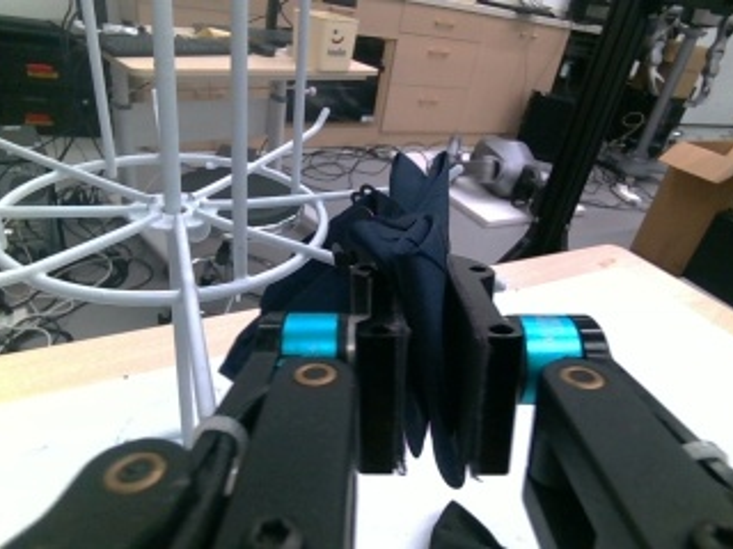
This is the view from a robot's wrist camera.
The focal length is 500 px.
Question: Depth difference? the point at (40, 104) vs. the point at (518, 520). Round it.
Answer: 1.9 meters

Question: From the camera's point of view, is the point at (328, 85) or the point at (14, 46) farther away?
Answer: the point at (328, 85)

Question: What distance separates the point at (90, 417) from the camera? Round it.
Answer: 0.3 meters

Question: Range to the point at (438, 483)? Round it.
Answer: 0.3 meters

